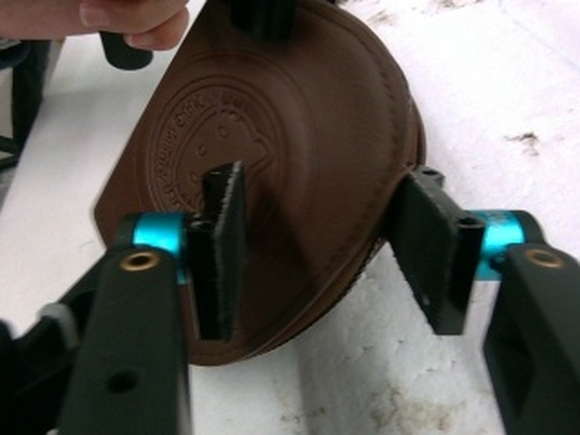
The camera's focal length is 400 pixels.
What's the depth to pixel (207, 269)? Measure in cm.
7.4
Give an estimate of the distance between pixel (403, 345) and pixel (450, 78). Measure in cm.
13.4
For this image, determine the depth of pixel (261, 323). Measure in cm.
10.7
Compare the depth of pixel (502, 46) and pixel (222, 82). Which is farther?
pixel (502, 46)
